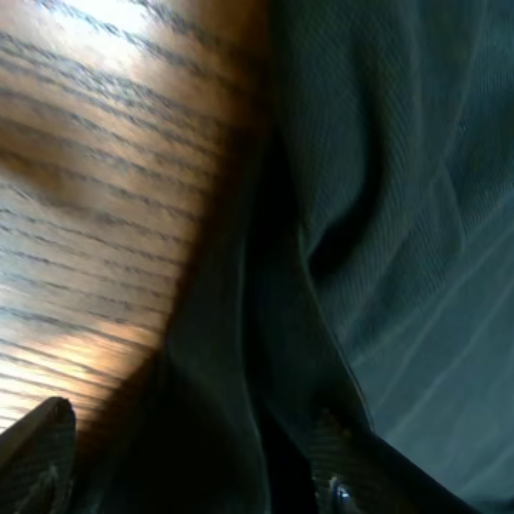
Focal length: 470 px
The dark cloth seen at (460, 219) has a depth from the camera of fifteen centimetres.
I need to move sideways to line up with the dark cloth, and the move is nine centimetres to the right.
